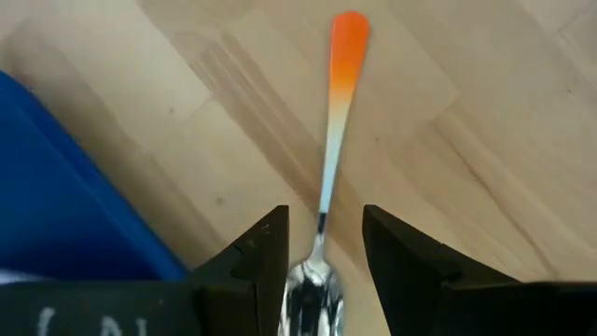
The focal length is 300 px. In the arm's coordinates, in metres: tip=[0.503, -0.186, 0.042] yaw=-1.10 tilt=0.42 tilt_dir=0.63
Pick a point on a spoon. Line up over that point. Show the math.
Spoon: pixel (326, 159)
Going straight down, the gripper lands at: (327, 214)
Offset right in the image ≈ -0.001 m
Offset up in the image ≈ 0.027 m
Image right, in the arm's axes = (cos(yaw), sin(yaw)) = (cos(-1.10), sin(-1.10)) = (0.454, -0.891)
Image up, in the arm's axes = (-sin(yaw), cos(yaw)) = (0.891, 0.454)
Move = offset right × image right + offset up × image up = -0.001 × (0.454, -0.891) + 0.027 × (0.891, 0.454) = (0.024, 0.013) m
Target = tip + move = (0.503, -0.186) + (0.024, 0.013) = (0.527, -0.173) m
Distance to move = √(0.024² + 0.013²) = 0.027 m
Lined up already (within 0.02 m)? 0.027 ≥ 0.02, so no
